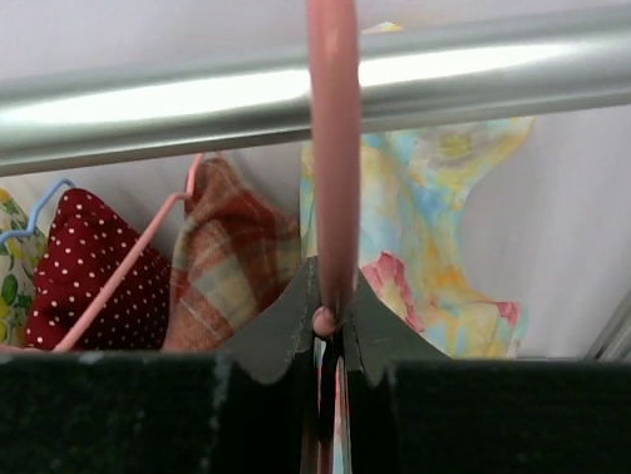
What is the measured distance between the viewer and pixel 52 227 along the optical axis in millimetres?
363

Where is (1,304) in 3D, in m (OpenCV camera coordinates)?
(-0.217, 0.046, 0.338)

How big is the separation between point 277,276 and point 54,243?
16.1cm

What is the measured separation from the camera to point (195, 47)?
0.302m

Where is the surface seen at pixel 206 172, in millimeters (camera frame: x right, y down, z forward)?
(-77, -47, 347)

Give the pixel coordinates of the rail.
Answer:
(113,114)

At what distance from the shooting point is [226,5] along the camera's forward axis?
0.282 meters

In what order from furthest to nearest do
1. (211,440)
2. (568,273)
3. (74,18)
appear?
1. (568,273)
2. (74,18)
3. (211,440)

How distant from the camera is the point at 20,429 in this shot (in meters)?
0.038

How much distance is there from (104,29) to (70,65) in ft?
0.128

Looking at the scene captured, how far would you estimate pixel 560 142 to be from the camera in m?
0.341

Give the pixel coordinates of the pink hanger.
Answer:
(331, 114)

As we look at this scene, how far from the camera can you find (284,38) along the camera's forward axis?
0.294m

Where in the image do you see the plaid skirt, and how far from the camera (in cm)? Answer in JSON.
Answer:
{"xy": [231, 257], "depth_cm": 33.0}

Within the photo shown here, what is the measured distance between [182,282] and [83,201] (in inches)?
4.80

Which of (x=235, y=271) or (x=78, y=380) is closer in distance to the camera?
(x=78, y=380)

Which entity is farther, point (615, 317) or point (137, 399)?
point (615, 317)

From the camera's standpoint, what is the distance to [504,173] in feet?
1.203

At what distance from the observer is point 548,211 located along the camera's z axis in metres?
0.393

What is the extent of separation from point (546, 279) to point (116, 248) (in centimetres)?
39.0

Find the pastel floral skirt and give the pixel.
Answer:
[450,215]
